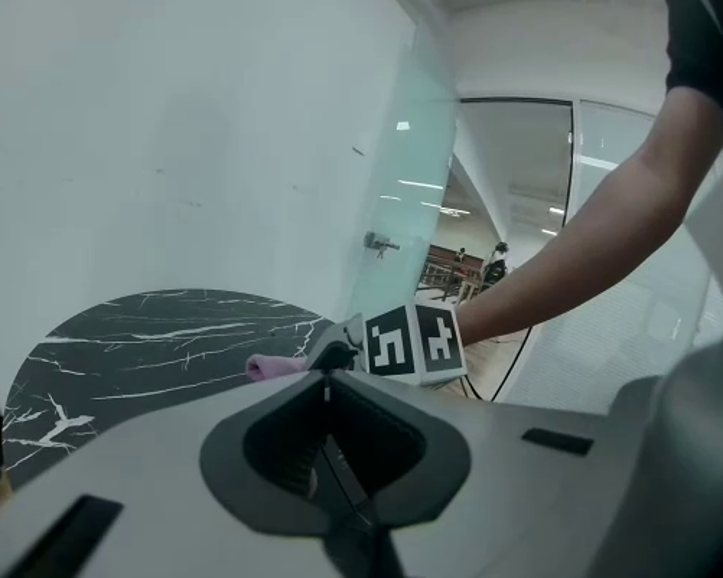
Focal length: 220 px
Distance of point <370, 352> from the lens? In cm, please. 19.1 cm
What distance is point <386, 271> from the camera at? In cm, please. 143.0 cm
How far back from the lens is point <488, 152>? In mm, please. 2603 mm
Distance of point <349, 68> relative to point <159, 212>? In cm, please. 100.9 cm
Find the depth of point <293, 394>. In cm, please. 8.3 cm
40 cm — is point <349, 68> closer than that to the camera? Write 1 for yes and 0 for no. 0
